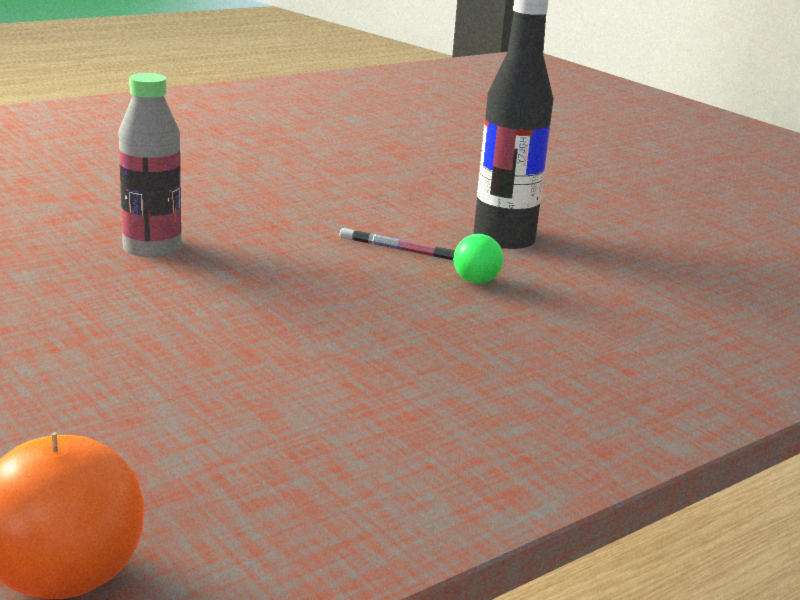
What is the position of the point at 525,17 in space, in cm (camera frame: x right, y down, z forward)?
(10.9, -24.6, 98.1)

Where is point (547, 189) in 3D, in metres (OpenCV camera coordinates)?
(0.160, -0.120, 1.219)

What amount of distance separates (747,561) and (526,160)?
104.6 centimetres

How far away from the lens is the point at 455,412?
0.77 m

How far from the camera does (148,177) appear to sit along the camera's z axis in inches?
37.31

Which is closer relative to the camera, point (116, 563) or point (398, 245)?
point (116, 563)

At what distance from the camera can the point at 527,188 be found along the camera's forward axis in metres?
1.03

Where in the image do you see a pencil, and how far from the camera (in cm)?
(397, 244), 102.9 cm

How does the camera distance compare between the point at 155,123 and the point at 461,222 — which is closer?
the point at 155,123

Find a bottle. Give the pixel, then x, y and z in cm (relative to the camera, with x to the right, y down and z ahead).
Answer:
(516, 134), at (10.4, -14.8, 100.8)

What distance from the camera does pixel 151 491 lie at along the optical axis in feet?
2.18

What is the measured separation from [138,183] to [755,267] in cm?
56.7

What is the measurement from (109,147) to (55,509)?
2.551ft

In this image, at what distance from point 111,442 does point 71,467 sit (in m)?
0.16

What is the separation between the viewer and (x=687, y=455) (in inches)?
29.22

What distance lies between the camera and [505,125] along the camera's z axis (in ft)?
3.31

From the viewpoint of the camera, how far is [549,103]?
100.9 cm

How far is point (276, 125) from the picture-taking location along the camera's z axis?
1.37m

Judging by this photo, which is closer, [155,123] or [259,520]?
[259,520]
